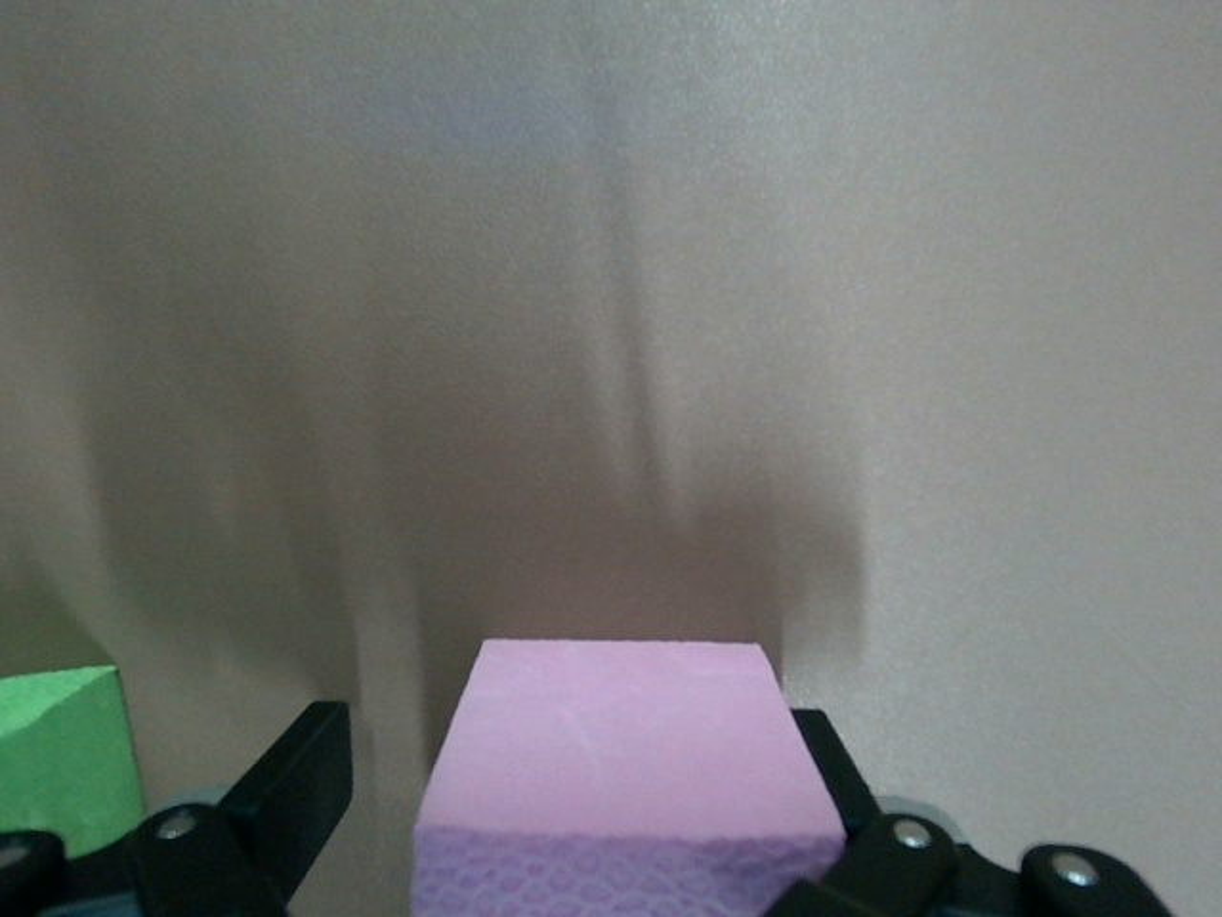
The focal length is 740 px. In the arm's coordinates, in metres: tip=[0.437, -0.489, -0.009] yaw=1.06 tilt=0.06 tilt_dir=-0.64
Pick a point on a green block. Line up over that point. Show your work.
Green block: pixel (69, 778)
Going straight down, the gripper lands at: (570, 746)
Gap right in the image ~ -0.100 m
Gap up in the image ~ 0.004 m
Image right, in the arm's axes = (cos(yaw), sin(yaw)) = (cos(1.06), sin(1.06)) = (0.489, 0.872)
Image up, in the arm's axes = (-sin(yaw), cos(yaw)) = (-0.872, 0.489)
Move = gap right * image right + gap up * image up = -0.100 * (0.489, 0.872) + 0.004 * (-0.872, 0.489) = (-0.052, -0.085) m
New position = tip + move = (0.437, -0.489) + (-0.052, -0.085) = (0.385, -0.574) m
Distance to move = sqrt((-0.052)**2 + (-0.085)**2) = 0.100 m
Lined up before moving (within 0.02 m)? 0.100 >= 0.02, so no
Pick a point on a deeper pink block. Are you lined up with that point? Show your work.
Deeper pink block: pixel (617, 778)
Going straight down, the gripper lands at: (570, 746)
Gap right in the image ~ 0.011 m
Gap up in the image ~ 0.021 m (measured parallel to the ground, though from here the point appears below the landing spot)
Image right, in the arm's axes = (cos(yaw), sin(yaw)) = (cos(1.06), sin(1.06)) = (0.489, 0.872)
Image up, in the arm's axes = (-sin(yaw), cos(yaw)) = (-0.872, 0.489)
Move = gap right * image right + gap up * image up = 0.011 * (0.489, 0.872) + 0.021 * (-0.872, 0.489) = (-0.013, 0.020) m
New position = tip + move = (0.437, -0.489) + (-0.013, 0.020) = (0.424, -0.469) m
Distance to move = sqrt((-0.013)**2 + 0.020**2) = 0.024 m
Lined up (within 0.02 m)? 0.024 >= 0.02, so no
